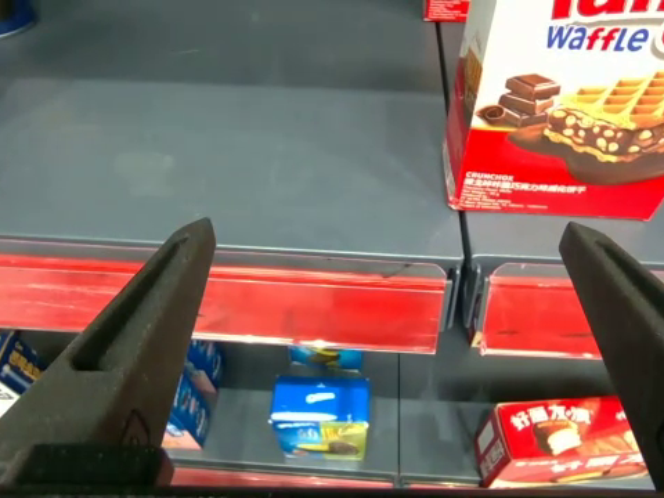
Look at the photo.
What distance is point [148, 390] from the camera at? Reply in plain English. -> From the lens, point [148, 390] is about 84 mm away.
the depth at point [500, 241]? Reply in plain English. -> Point [500, 241] lies at roughly 215 mm from the camera.
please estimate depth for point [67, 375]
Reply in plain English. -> The distance between the lens and point [67, 375] is 76 mm.
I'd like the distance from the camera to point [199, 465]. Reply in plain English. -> Point [199, 465] sits 555 mm from the camera.
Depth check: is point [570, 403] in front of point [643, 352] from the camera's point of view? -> nope
